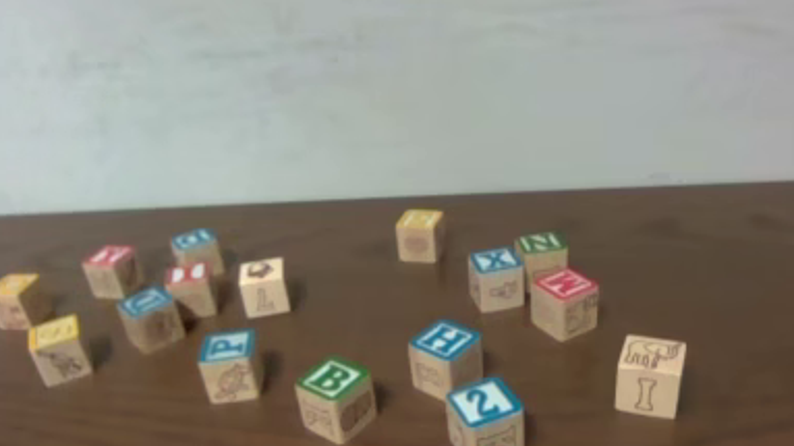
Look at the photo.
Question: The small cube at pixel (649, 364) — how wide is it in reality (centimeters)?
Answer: 2.8 centimeters or so.

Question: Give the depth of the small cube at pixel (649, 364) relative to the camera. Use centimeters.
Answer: Around 33.3 centimeters.

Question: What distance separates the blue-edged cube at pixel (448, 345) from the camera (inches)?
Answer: Depth: 14.3 inches.

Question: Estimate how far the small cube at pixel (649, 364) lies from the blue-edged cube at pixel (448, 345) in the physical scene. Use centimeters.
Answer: I'd say 10.2 centimeters.

